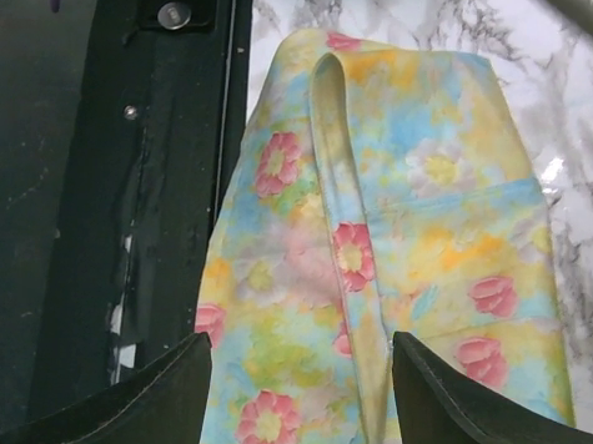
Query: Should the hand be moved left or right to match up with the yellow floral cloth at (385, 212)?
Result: right
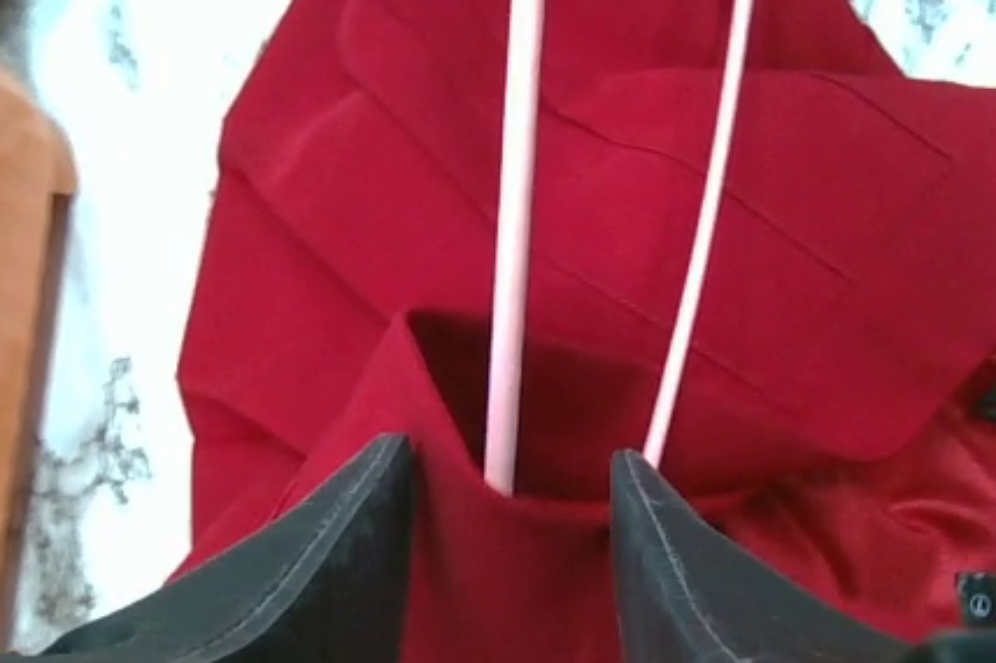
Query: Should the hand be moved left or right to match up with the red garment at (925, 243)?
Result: right
